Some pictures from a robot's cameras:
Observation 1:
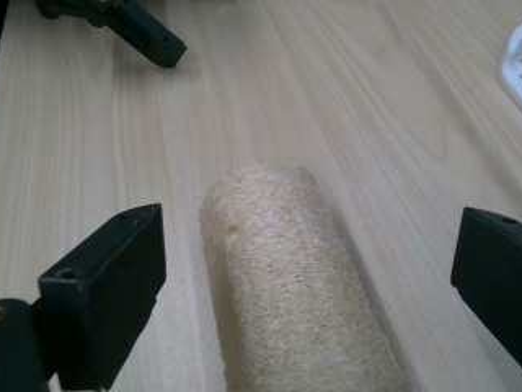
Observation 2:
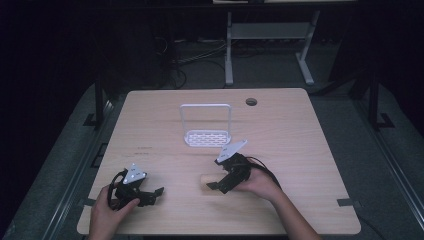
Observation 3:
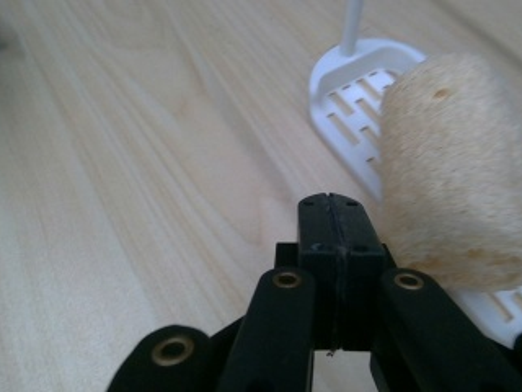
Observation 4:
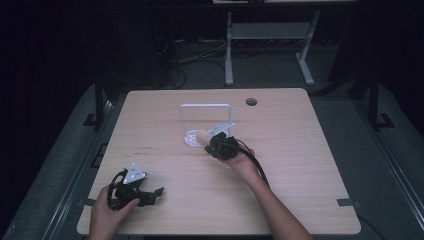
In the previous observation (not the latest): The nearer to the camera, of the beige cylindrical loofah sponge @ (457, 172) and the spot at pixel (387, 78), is the beige cylindrical loofah sponge @ (457, 172).
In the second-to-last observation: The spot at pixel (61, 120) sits 188 millimeters from the camera.
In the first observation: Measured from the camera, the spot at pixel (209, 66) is 223 millimeters away.
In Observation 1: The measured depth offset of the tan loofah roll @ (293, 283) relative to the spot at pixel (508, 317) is 24 millimeters.
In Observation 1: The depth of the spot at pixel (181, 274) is 155 millimeters.
